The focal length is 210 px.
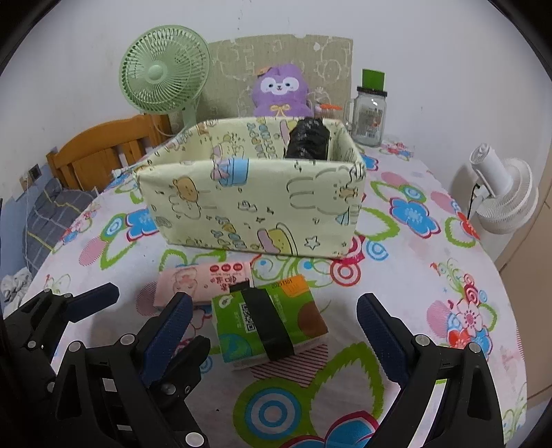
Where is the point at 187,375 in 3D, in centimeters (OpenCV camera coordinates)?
(-4.3, 6.9, 8.3)

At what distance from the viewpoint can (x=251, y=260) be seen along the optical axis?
204mm

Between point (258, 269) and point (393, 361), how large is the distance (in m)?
0.15

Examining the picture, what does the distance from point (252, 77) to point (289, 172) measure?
20.55 inches

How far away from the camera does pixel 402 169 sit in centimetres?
35.0

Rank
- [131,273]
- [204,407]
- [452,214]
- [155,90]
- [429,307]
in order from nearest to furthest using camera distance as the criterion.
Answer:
[204,407] < [429,307] < [131,273] < [452,214] < [155,90]

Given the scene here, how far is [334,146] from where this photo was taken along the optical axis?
240 mm

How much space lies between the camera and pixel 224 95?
512mm

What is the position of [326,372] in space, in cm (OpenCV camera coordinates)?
(3.7, 9.7, 12.6)

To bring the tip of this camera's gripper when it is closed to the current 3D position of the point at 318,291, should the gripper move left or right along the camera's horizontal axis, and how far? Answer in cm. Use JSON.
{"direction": "right", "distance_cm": 3.8}

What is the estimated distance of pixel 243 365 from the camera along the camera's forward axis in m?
0.12

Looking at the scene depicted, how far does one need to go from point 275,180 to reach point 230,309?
9.5cm

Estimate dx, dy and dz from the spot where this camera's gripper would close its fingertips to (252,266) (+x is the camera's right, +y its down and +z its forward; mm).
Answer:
(-22, -8, 70)

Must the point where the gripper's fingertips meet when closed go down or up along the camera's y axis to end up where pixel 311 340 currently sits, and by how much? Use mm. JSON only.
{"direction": "down", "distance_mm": 31}

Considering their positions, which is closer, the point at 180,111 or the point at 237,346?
the point at 237,346

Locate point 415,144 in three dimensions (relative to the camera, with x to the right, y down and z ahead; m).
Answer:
(0.446, -0.290, 0.514)

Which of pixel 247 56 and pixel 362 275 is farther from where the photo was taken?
pixel 247 56

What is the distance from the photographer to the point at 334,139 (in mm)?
241

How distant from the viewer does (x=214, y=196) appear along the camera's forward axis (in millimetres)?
159

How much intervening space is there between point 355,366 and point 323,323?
1.83 inches

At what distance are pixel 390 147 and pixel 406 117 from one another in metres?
0.17

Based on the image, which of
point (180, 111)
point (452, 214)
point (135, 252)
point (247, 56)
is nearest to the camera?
point (135, 252)

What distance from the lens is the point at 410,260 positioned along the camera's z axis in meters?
0.19

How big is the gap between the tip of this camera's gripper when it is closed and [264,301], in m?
0.02

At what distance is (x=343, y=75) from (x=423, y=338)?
2.009 feet

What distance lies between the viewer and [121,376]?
0.148 feet
